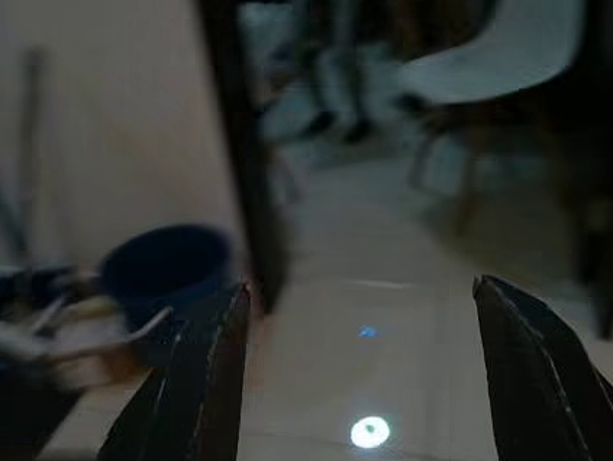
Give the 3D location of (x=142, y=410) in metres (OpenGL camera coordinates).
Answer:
(-0.021, -0.023, -0.075)

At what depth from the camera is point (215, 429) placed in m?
0.082

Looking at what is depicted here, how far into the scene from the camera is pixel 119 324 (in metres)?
1.152

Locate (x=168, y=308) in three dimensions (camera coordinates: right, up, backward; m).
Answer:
(-0.239, -0.135, -1.030)

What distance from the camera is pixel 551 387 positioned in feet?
0.250

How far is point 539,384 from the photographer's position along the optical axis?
0.079 meters

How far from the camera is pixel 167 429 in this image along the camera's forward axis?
72 millimetres

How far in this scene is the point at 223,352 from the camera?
0.090 m

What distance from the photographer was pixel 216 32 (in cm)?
101.4

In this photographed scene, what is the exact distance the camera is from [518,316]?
0.089 metres

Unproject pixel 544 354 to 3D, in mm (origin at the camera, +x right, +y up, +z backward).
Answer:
(33, -17, -81)

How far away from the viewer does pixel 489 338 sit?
0.329 ft
